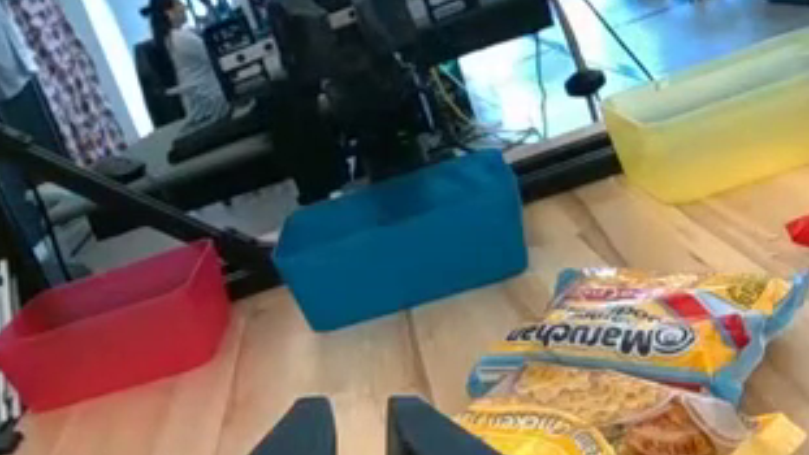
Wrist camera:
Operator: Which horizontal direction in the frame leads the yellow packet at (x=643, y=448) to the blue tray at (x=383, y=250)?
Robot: left
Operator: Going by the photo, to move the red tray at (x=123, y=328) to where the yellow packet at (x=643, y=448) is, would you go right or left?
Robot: right
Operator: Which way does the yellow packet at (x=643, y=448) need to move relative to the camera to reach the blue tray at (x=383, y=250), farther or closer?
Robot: farther
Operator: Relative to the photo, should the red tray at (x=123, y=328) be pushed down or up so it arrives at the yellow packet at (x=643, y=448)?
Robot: down
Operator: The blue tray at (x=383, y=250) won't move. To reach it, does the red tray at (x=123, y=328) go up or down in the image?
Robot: up
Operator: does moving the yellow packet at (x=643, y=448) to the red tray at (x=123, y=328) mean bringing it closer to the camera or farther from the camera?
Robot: farther
